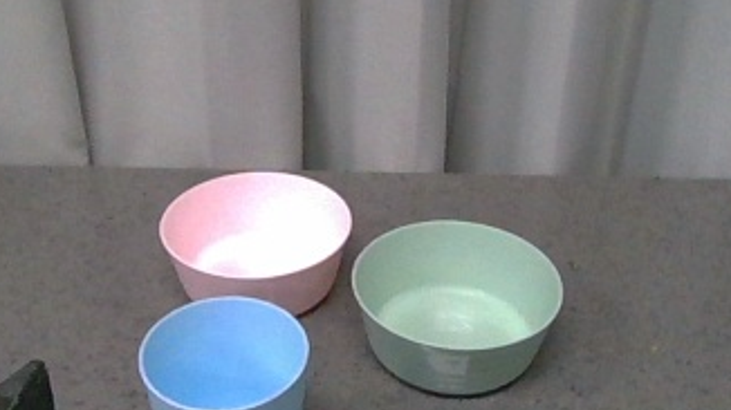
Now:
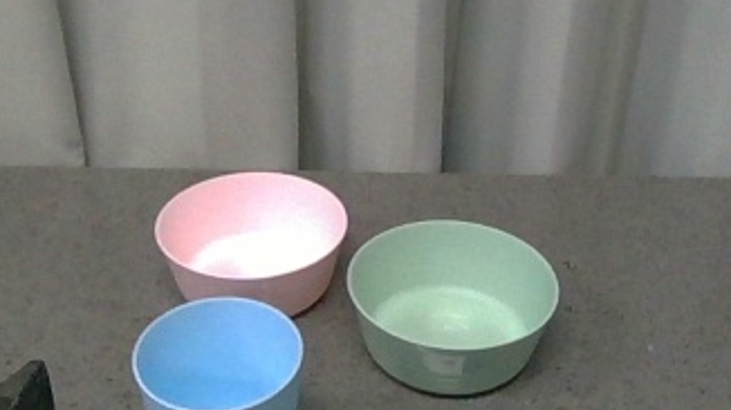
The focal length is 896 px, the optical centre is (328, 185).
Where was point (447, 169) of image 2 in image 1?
[450, 169]
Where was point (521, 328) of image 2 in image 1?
[525, 328]
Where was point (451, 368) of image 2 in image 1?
[455, 368]
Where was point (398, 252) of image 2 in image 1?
[402, 252]
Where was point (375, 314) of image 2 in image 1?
[379, 314]
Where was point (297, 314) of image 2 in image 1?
[301, 314]
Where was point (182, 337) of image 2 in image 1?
[187, 336]
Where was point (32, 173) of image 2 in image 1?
[36, 172]
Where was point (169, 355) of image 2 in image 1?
[174, 354]
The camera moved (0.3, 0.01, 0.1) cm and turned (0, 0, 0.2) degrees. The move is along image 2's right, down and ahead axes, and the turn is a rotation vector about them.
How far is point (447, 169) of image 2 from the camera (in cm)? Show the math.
In image 1: (450, 169)
Lens distortion: small
Without the rotation = (450, 169) rotated by (0, 0, -0.2) degrees = (450, 169)
Shift in x = 450 - 447 = 3 px, too small to triangulate
Depth by eye ≈ 74.9 cm
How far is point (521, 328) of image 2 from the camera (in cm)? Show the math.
In image 1: (525, 328)
Lens distortion: small
Without the rotation = (525, 328) rotated by (0, 0, -0.2) degrees = (525, 327)
Shift in x = 525 - 521 = 4 px, too small to triangulate
Depth by eye ≈ 52.2 cm
